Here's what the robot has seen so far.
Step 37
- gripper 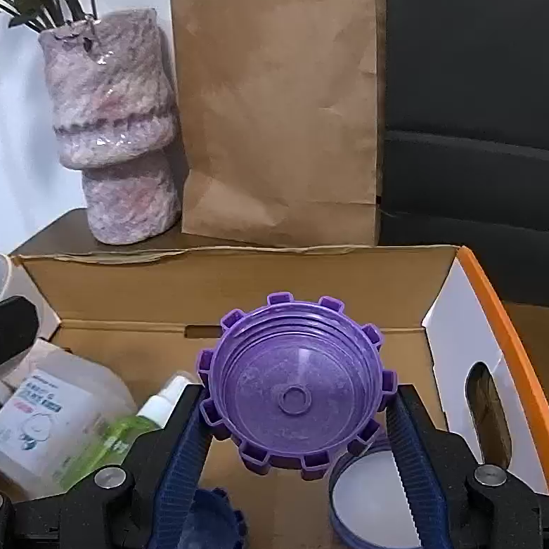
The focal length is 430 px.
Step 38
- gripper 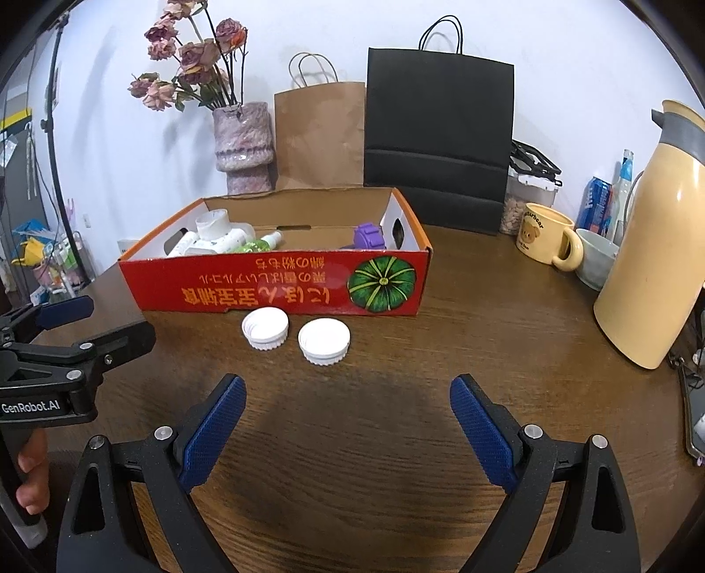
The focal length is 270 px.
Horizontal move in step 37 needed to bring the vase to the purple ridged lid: right.
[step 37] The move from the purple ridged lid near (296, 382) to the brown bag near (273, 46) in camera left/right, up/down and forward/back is 0.9in to the left, 8.8in up and 8.2in forward.
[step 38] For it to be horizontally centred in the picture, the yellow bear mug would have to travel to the left.
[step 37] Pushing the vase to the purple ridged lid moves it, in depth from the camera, closer
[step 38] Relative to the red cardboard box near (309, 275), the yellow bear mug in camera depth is farther.
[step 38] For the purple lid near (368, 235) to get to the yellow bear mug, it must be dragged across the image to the right.
